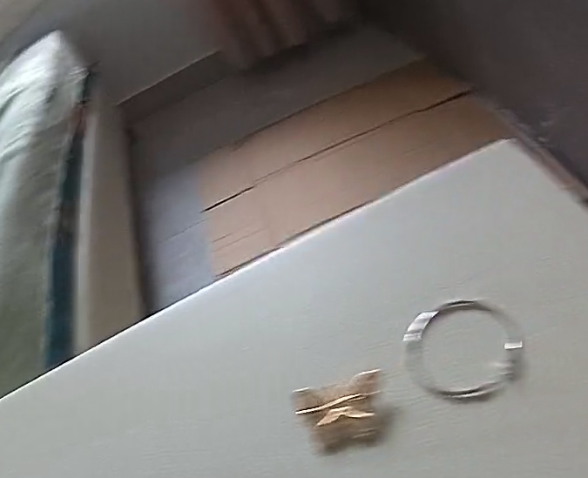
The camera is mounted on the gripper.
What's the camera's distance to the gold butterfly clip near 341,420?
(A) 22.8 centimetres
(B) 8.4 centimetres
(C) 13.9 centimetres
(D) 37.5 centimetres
A
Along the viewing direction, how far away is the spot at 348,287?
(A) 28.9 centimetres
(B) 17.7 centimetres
A
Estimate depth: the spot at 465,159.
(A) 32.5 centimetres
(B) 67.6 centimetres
A
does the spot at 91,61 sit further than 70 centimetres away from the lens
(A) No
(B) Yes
B
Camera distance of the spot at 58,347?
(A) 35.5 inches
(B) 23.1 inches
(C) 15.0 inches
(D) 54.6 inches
B
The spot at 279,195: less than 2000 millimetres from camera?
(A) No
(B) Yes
B
